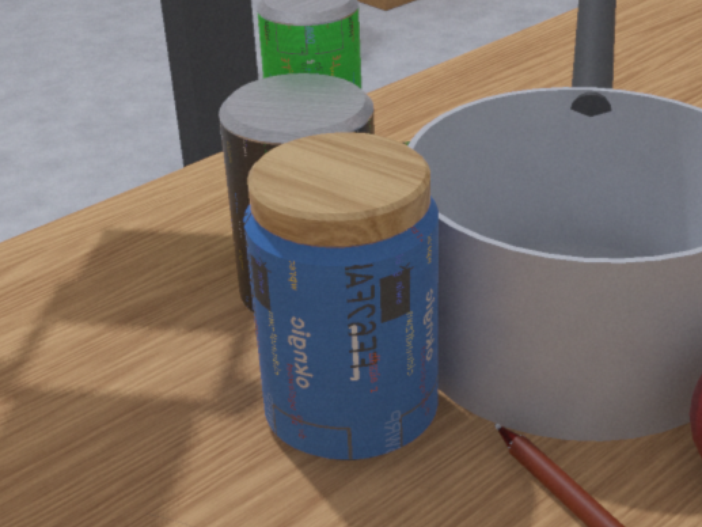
The distance from the camera to point <625, 2> minus the distance to the pen at <592, 514> comes out to 51.7 cm.
Relative to the camera, point <68, 212> sits at a depth of 207.2 cm.
Along the camera's viewing axis, the pot at <594, 201> is 61.4 cm out.
